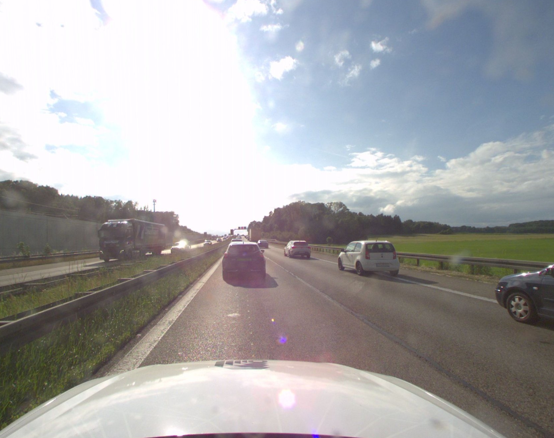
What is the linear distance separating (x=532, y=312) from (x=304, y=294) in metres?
4.73

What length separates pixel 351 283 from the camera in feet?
37.7

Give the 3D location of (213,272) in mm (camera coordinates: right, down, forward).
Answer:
(-3100, 2549, 15031)

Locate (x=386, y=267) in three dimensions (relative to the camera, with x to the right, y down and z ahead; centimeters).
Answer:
(430, 196, 1349)

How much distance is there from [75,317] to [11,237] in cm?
3824

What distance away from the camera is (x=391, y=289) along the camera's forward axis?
10.1 metres

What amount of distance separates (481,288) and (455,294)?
1672 millimetres

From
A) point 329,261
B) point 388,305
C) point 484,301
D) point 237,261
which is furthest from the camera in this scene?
point 329,261

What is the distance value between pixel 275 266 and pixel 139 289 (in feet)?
38.3

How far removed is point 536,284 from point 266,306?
4911mm

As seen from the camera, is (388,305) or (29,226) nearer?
(388,305)

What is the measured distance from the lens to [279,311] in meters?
6.79

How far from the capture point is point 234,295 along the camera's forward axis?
874cm

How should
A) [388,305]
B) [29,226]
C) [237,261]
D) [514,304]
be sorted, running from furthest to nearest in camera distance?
[29,226] > [237,261] > [388,305] > [514,304]

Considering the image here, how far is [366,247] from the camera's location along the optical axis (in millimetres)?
13764

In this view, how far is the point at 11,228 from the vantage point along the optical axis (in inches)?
1255

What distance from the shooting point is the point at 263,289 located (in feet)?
32.2

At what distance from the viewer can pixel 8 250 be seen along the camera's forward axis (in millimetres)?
31239

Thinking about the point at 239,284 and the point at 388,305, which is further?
the point at 239,284

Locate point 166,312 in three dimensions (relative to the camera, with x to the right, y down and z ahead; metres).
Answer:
(-2.45, 2.02, 6.69)

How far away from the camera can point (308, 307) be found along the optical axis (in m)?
7.29

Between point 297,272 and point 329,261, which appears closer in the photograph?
point 297,272

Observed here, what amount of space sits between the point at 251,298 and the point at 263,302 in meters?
0.73
